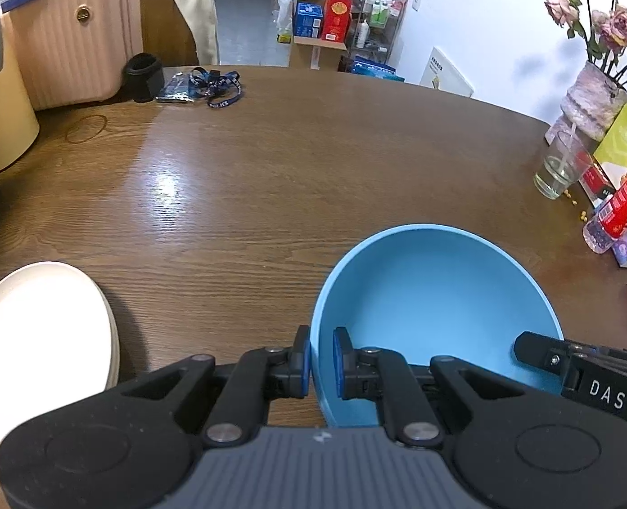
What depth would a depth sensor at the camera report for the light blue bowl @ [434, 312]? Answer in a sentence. From the lens, the light blue bowl @ [434, 312] is about 19.8 centimetres away.
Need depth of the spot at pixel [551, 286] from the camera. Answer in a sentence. From the lens, the spot at pixel [551, 286] is about 38.2 centimetres away.
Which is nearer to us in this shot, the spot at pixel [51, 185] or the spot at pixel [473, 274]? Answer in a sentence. Comparing how far the spot at pixel [51, 185] and the spot at pixel [473, 274] are from the camera, the nearer is the spot at pixel [473, 274].
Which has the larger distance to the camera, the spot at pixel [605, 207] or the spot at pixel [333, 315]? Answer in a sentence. Comparing the spot at pixel [333, 315] and the spot at pixel [605, 207], the more distant object is the spot at pixel [605, 207].
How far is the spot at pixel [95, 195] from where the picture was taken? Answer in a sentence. Along the camera's viewing axis, the spot at pixel [95, 195] is 35.7 centimetres out.
